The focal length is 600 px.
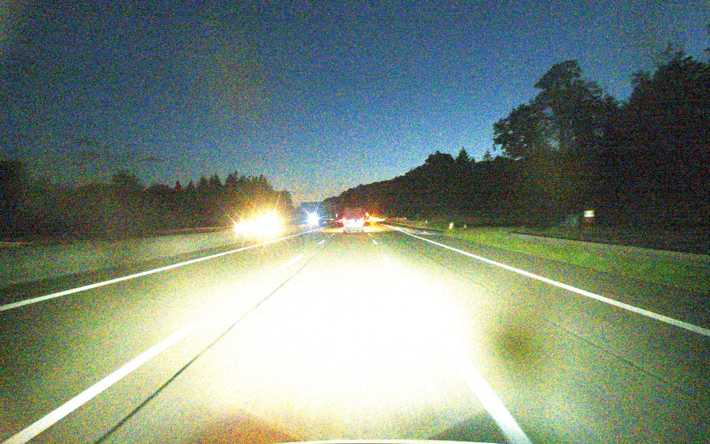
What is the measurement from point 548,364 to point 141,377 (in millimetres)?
4287

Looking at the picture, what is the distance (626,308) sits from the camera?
10.9 metres

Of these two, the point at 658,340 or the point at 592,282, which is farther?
the point at 592,282

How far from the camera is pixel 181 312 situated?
33.2ft

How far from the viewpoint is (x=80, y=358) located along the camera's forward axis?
6.67m

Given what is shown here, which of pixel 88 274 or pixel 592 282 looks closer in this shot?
pixel 592 282

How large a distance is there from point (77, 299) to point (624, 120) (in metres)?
76.7

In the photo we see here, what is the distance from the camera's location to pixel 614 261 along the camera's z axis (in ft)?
61.6

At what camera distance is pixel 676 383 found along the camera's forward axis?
5.83 meters

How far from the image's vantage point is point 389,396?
5412 mm

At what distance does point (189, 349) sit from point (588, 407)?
15.0ft

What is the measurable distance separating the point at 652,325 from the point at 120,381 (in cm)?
760

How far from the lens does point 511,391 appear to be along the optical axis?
5.53m

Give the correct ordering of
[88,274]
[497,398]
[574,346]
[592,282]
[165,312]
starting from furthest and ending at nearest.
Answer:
[88,274] > [592,282] > [165,312] > [574,346] > [497,398]

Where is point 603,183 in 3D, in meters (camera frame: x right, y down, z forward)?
(22.12, -3.02, 54.34)

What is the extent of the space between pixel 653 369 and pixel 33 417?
5.90 m

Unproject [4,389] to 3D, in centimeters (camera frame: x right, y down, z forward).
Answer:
(-324, 148, 543)

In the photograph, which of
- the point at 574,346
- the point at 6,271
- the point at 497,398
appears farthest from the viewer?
the point at 6,271

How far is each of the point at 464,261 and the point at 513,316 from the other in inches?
497

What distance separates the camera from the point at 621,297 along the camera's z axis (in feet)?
40.8

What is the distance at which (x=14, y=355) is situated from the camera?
673 cm

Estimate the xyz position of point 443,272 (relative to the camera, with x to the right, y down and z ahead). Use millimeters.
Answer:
(2541, 1563, 18218)

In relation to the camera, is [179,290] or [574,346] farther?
[179,290]
